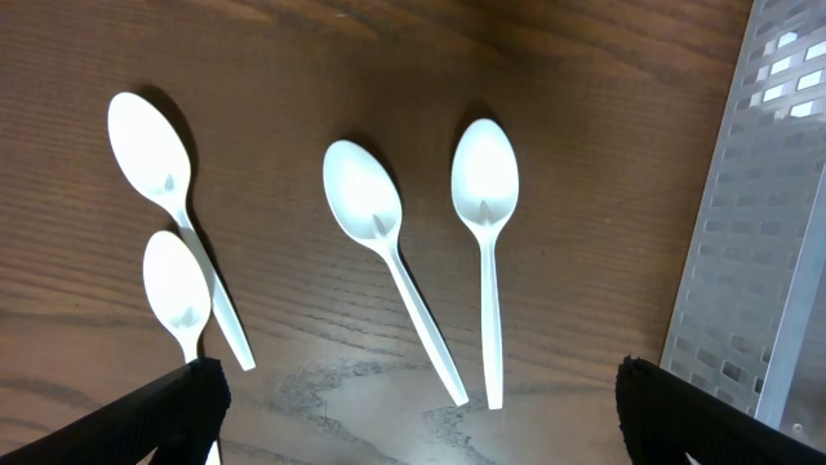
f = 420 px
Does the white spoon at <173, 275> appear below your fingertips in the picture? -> no
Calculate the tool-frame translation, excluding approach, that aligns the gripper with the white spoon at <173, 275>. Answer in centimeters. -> left: 14 cm, down: 5 cm
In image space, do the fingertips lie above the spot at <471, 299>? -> no
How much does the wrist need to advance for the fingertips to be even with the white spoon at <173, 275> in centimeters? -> approx. 13 cm
